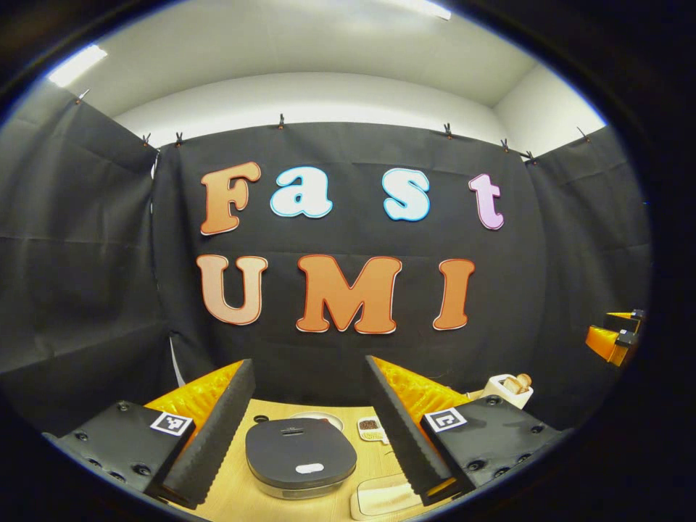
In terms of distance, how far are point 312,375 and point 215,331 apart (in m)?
0.466

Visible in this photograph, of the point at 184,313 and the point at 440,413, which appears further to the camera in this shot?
the point at 184,313

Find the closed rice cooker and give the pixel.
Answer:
(300, 457)

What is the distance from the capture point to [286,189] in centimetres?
85.4

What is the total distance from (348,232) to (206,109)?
3.708ft

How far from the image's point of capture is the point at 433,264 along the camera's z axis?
85.5cm

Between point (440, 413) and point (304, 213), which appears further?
point (304, 213)

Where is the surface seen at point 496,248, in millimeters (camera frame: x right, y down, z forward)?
(664, -64, 876)

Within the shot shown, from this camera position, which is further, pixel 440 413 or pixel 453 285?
pixel 453 285

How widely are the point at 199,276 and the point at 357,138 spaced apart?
0.977 m

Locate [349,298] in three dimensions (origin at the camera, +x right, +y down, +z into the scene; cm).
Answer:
(0.6, 15.3, 82.9)

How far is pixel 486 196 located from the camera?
89.0cm

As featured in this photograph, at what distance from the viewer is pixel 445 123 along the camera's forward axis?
0.975 metres

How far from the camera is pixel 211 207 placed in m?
0.831

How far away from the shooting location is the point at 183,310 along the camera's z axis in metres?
0.833

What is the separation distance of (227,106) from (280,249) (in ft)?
3.254

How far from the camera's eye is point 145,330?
652mm

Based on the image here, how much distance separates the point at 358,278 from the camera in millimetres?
833
